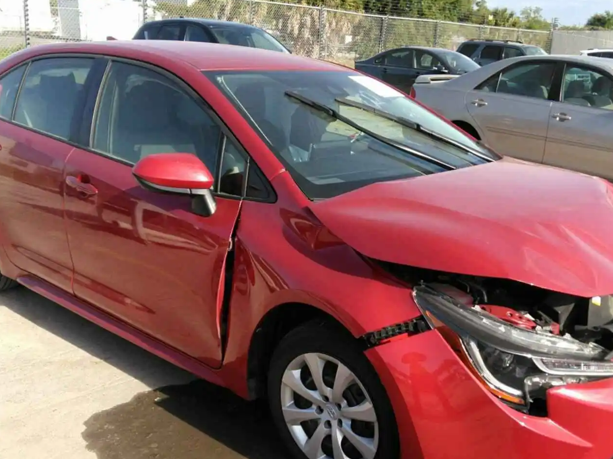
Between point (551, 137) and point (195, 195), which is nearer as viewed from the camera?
point (195, 195)

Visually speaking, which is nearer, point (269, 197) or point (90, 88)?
point (269, 197)

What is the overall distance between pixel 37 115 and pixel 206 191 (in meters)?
1.63

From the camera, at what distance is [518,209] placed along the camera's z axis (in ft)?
8.22

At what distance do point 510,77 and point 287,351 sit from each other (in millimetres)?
6499

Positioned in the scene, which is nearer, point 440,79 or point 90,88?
point 90,88

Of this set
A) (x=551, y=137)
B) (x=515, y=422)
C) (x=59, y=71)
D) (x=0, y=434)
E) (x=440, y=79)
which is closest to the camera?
(x=515, y=422)

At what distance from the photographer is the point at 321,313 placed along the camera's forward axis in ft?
8.45

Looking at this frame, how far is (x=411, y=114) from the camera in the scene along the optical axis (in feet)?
12.5

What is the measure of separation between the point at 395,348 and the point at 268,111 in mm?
1367

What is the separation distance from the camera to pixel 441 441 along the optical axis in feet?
7.23

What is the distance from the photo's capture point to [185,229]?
2979 millimetres

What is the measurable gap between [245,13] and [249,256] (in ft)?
64.6

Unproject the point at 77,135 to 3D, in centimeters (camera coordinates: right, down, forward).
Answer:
(-117, -48, 364)

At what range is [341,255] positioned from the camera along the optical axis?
2.50 meters

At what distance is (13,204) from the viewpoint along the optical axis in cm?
399

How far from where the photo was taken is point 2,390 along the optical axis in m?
3.52

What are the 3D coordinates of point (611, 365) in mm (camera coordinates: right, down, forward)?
(1021, 455, 2199)

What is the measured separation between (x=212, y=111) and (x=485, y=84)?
6.04 m

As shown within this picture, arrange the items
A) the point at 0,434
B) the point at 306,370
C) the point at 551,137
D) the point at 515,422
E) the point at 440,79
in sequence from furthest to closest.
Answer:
the point at 440,79 > the point at 551,137 > the point at 0,434 > the point at 306,370 > the point at 515,422

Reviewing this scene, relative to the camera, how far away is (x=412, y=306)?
2289mm

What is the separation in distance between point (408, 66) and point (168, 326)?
12.9m

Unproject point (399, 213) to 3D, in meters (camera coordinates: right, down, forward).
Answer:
(0.34, -0.06, 2.46)
